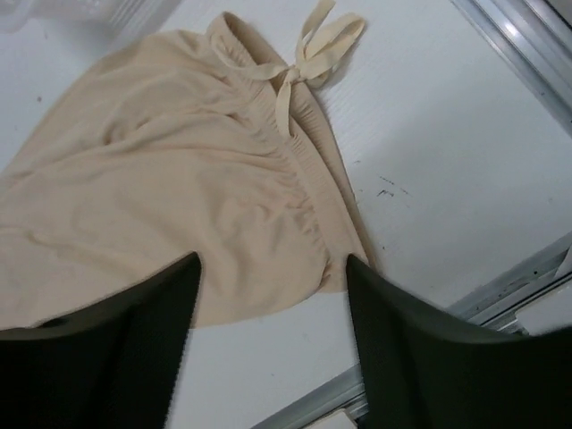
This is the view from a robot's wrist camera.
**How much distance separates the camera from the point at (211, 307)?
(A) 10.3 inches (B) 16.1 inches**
(B) 16.1 inches

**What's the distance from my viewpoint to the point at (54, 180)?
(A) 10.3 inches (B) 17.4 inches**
(B) 17.4 inches

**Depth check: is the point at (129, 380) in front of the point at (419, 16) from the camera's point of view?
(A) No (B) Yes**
(B) Yes

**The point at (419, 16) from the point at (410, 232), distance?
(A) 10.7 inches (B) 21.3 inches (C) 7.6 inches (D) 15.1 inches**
(C) 7.6 inches

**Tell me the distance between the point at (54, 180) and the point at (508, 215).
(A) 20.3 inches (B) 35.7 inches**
(A) 20.3 inches

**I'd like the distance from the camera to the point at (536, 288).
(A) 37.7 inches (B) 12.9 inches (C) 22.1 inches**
(B) 12.9 inches

